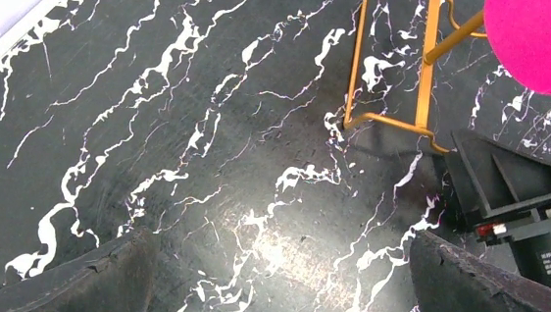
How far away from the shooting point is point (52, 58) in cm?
36.1

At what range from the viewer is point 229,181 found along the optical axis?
0.38 metres

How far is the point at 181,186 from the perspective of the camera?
36.5 centimetres

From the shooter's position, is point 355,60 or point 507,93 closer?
point 355,60

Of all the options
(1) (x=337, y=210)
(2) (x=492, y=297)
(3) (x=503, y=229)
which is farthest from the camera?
(1) (x=337, y=210)

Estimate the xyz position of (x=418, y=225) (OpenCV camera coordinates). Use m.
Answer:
(0.143, 0.069, 0.417)

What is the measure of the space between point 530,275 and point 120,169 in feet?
1.16

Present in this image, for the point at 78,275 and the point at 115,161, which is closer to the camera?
the point at 78,275

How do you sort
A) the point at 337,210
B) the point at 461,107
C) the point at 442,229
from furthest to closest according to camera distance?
the point at 461,107, the point at 442,229, the point at 337,210

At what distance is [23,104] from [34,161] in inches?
1.87

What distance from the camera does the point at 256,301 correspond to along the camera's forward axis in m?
0.36

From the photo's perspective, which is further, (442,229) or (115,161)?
(442,229)

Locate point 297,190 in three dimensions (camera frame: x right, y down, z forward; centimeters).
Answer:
(2.1, 3.3, 39.1)

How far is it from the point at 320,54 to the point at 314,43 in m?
0.01

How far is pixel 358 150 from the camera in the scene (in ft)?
1.37

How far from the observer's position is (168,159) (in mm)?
367

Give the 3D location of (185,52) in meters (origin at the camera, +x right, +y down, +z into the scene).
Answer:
(-0.081, -0.093, 0.393)

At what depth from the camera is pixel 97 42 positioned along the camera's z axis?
37.4 centimetres

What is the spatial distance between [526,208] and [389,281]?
13.9 centimetres

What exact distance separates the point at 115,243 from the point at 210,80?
280 millimetres

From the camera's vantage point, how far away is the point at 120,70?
0.37 meters

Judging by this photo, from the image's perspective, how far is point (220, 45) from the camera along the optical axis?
1.325 ft

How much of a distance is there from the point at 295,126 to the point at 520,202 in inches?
7.90
